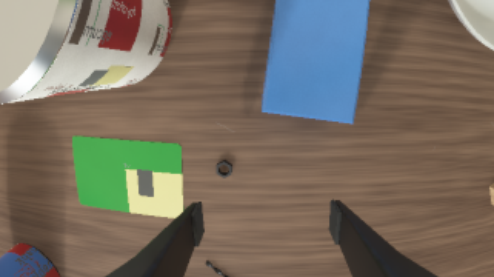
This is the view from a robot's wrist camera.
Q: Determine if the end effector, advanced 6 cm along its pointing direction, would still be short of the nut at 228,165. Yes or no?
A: no
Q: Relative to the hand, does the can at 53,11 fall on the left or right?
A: The can at 53,11? left.
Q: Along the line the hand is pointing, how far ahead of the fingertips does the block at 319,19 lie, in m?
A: 0.006 m in the pointing direction.
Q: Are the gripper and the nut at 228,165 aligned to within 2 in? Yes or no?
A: yes
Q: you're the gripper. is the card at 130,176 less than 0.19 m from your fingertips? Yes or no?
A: yes
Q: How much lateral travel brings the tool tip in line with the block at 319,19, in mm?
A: Best guess: 26 mm to the right.
